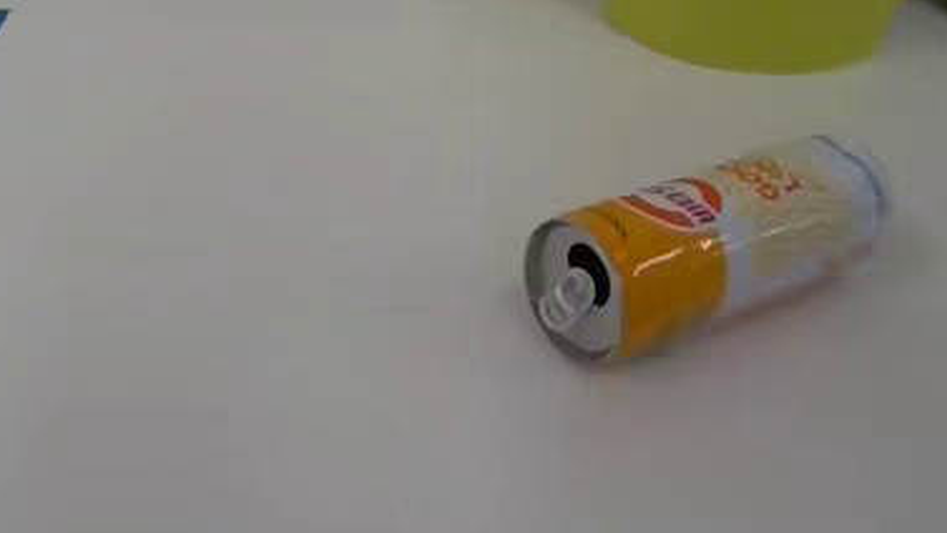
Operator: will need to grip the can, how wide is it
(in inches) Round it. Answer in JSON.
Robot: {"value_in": 2}
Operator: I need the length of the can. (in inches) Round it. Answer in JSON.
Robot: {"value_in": 5}
